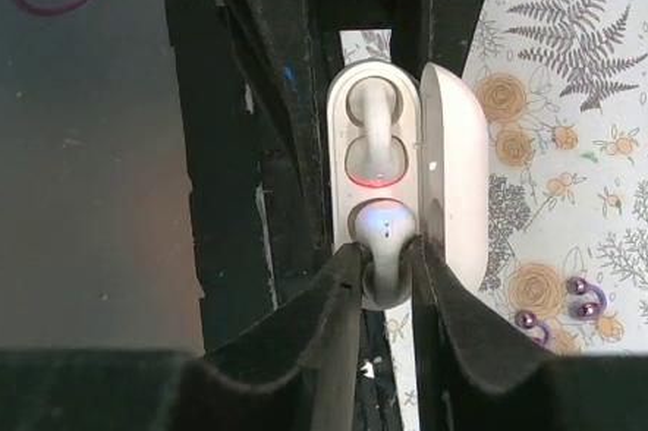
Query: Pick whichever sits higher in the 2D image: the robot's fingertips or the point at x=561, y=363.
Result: The robot's fingertips are higher in the 2D image.
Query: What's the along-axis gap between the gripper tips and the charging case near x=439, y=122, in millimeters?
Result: The remaining forward travel before the fingers are even with the charging case near x=439, y=122 is 16mm.
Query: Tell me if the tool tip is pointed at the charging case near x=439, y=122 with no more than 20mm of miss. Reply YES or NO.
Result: NO
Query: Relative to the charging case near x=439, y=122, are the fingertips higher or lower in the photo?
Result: In the photo, the fingertips appear lower than the charging case near x=439, y=122.
